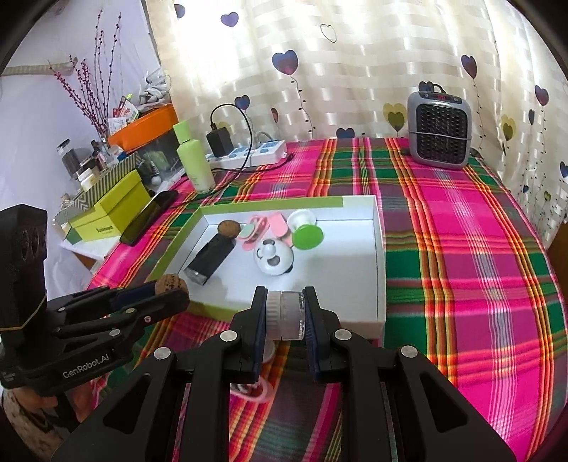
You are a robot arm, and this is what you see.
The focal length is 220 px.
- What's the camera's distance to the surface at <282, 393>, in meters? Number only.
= 0.14
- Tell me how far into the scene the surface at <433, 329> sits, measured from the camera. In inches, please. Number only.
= 5
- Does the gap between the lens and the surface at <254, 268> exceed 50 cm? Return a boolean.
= false
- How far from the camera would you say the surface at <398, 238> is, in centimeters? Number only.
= 22
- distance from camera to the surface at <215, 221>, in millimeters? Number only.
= 313
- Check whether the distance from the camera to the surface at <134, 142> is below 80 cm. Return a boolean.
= true
